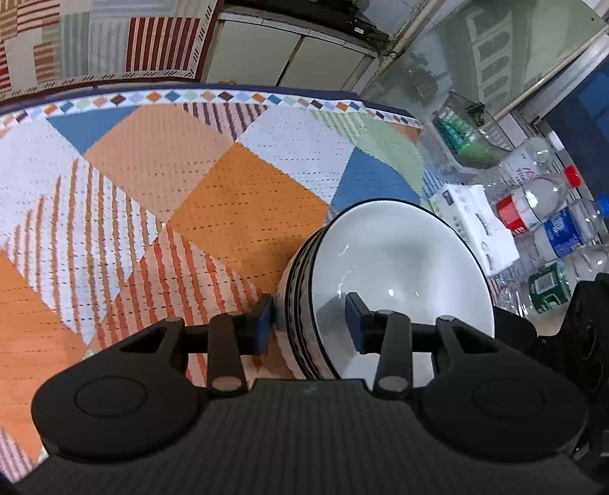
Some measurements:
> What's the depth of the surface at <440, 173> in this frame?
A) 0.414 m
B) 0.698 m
A
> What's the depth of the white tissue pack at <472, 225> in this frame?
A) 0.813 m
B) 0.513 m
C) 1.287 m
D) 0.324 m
D
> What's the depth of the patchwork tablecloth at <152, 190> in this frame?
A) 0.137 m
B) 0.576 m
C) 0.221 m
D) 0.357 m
C
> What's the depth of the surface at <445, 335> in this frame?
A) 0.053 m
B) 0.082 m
B
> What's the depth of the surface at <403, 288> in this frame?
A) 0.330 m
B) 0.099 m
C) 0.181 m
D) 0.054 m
C
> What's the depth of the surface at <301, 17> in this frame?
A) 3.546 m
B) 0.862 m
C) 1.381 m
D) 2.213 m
B
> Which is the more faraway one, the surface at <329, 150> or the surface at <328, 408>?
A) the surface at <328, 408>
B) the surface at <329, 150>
B
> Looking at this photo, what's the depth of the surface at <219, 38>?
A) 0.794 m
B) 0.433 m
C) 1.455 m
A
